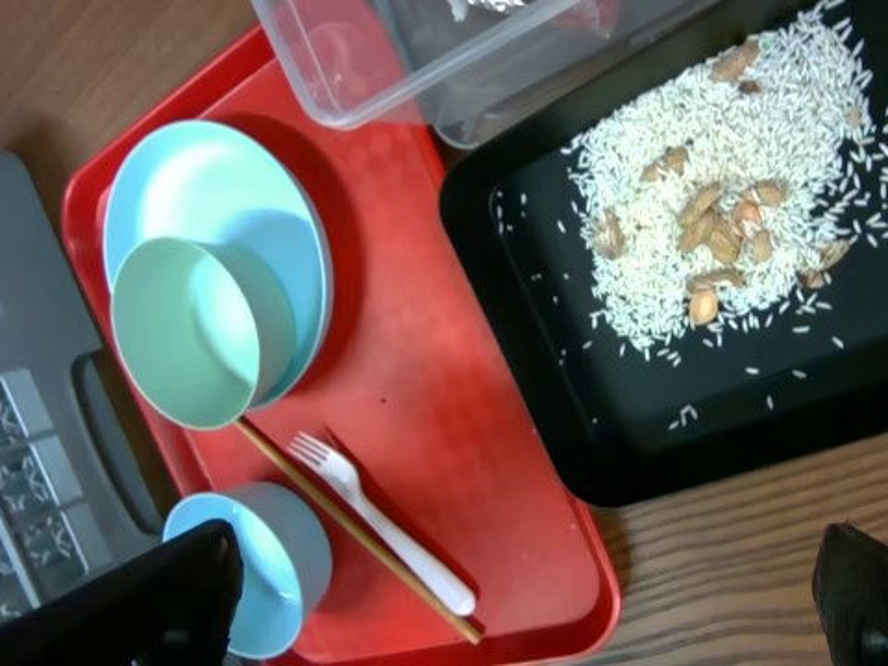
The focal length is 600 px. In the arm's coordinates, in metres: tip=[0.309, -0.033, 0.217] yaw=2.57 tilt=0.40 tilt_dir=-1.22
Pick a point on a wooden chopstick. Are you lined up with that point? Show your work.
Wooden chopstick: at (382, 554)
Going straight down, the gripper lands at: (671, 321)
Offset right in the picture ≈ -0.177 m
Offset up in the picture ≈ -0.166 m
Picture right, in the arm's axes = (cos(yaw), sin(yaw)) = (cos(2.57), sin(2.57)) = (-0.841, 0.541)
Picture up, in the arm's axes = (-sin(yaw), cos(yaw)) = (-0.541, -0.841)
Move = offset right × picture right + offset up × picture up = -0.177 × (-0.841, 0.541) + (-0.166) × (-0.541, -0.841) = (0.239, 0.044) m
New position = tip + move = (0.309, -0.033) + (0.239, 0.044) = (0.548, 0.011) m
Distance to move = √(0.239² + 0.044²) = 0.243 m
Lined up (within 0.02 m)? 0.243 ≥ 0.02, so no
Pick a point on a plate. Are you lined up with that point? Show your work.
Plate: at (206, 191)
Going straight down, the gripper lands at: (671, 321)
Offset right in the picture ≈ -0.296 m
Offset up in the picture ≈ 0.066 m
Picture right, in the arm's axes = (cos(yaw), sin(yaw)) = (cos(2.57), sin(2.57)) = (-0.841, 0.541)
Picture up, in the arm's axes = (-sin(yaw), cos(yaw)) = (-0.541, -0.841)
Move = offset right × picture right + offset up × picture up = -0.296 × (-0.841, 0.541) + 0.066 × (-0.541, -0.841) = (0.213, -0.216) m
New position = tip + move = (0.309, -0.033) + (0.213, -0.216) = (0.522, -0.249) m
Distance to move = √(0.213² + (-0.216)²) = 0.303 m
Lined up (within 0.02 m)? 0.303 ≥ 0.02, so no
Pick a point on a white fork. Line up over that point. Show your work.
White fork: at (313, 452)
Going straight down, the gripper lands at: (671, 321)
Offset right in the picture ≈ -0.226 m
Offset up in the picture ≈ -0.103 m
Picture right, in the arm's axes = (cos(yaw), sin(yaw)) = (cos(2.57), sin(2.57)) = (-0.841, 0.541)
Picture up, in the arm's axes = (-sin(yaw), cos(yaw)) = (-0.541, -0.841)
Move = offset right × picture right + offset up × picture up = -0.226 × (-0.841, 0.541) + (-0.103) × (-0.541, -0.841) = (0.246, -0.036) m
New position = tip + move = (0.309, -0.033) + (0.246, -0.036) = (0.555, -0.069) m
Distance to move = √(0.246² + (-0.036)²) = 0.249 m
Lined up before moving (within 0.02 m)? 0.249 ≥ 0.02, so no
